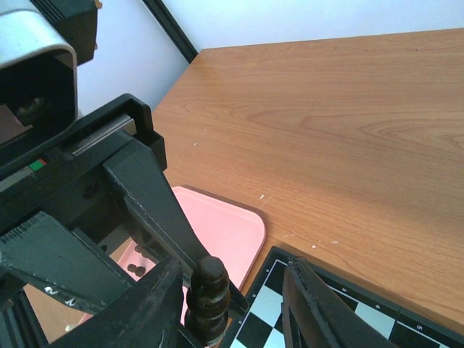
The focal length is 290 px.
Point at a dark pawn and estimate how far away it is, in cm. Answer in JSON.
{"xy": [208, 293], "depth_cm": 8.7}
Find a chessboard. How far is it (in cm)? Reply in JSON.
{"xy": [407, 329], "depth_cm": 24.0}
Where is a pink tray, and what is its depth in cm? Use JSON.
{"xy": [230, 231], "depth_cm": 39.9}
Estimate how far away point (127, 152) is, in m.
0.11
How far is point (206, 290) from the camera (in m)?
0.09
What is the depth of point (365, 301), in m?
0.27
